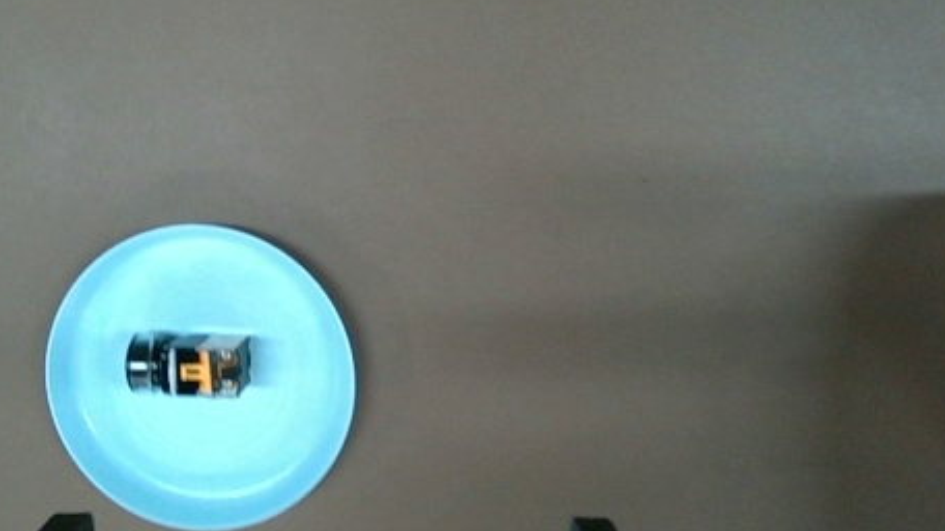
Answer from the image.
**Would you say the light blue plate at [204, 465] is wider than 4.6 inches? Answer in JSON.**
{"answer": true}

